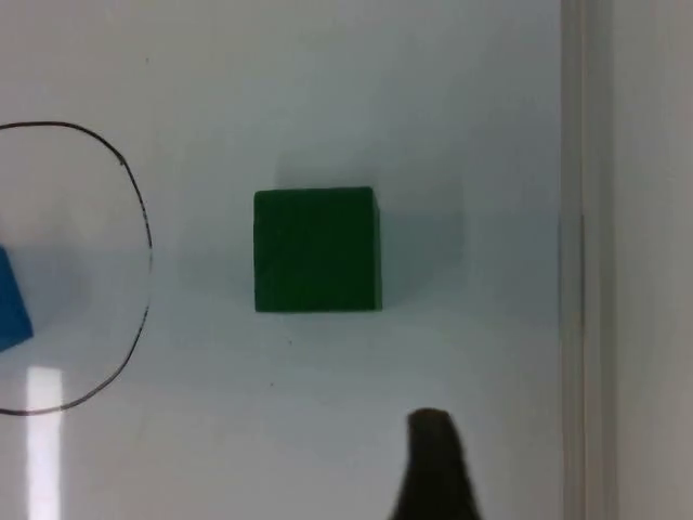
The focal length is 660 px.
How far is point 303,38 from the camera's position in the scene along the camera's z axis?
32.3cm

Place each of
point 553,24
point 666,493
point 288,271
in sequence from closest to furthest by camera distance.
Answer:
point 288,271
point 666,493
point 553,24

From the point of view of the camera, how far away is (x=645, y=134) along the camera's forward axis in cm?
30.0

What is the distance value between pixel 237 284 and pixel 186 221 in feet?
0.133

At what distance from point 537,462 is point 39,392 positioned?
237 mm

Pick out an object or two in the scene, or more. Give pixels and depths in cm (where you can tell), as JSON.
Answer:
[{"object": "blue cube", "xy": [9, 298]}, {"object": "green cube", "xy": [316, 249], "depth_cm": 25.8}]

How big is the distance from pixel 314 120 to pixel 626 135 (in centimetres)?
14.3

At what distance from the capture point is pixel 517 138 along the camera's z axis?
11.98 inches

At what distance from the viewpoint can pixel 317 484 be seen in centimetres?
30.3

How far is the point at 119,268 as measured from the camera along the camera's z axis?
1.066ft

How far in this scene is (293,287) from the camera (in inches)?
10.17

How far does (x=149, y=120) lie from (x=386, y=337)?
0.159 meters

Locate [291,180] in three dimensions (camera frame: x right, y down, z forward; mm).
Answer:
(-26, -47, 317)

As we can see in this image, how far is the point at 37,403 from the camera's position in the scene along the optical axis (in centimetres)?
32.5

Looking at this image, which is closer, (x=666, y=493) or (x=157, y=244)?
(x=666, y=493)

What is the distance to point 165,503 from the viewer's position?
0.312m

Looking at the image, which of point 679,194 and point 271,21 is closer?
point 679,194

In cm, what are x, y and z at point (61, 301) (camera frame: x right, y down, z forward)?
(-14.0, 1.1, 32.8)
